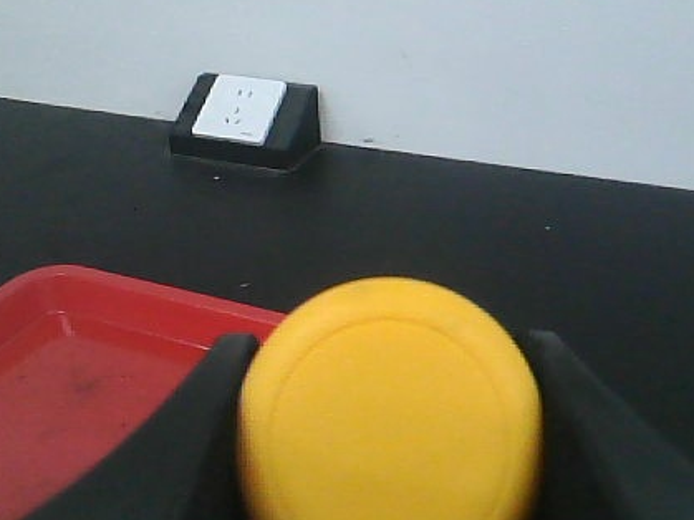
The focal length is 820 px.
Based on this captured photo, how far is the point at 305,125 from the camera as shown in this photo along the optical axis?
903mm

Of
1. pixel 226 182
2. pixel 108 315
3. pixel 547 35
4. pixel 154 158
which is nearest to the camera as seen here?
pixel 108 315

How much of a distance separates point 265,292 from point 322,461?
0.591 metres

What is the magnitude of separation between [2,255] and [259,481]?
71.2 cm

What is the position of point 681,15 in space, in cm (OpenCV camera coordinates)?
(31.2, -22.8, 74.2)

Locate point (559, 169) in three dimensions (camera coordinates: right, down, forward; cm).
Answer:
(22.6, -9.6, 86.4)

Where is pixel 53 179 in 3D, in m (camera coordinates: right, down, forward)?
(-0.306, -0.085, 0.875)

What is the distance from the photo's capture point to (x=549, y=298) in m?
0.659

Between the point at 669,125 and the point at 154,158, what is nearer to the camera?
the point at 669,125

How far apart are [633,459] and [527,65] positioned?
0.781 metres

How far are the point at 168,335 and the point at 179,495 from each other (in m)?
0.550

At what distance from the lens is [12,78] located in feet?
3.541

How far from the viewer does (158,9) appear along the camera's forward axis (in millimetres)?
947

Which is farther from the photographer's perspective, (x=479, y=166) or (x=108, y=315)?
(x=479, y=166)

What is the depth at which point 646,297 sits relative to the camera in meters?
0.658

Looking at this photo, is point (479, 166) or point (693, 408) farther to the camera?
point (479, 166)

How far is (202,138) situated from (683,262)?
0.506 meters

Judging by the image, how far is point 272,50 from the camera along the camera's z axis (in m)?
0.919

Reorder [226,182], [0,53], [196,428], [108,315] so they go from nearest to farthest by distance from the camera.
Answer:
[196,428] → [108,315] → [226,182] → [0,53]

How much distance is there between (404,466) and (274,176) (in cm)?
79.3

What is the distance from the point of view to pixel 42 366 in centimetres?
59.7

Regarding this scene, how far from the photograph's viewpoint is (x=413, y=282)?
0.108m

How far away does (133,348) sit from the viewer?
612mm
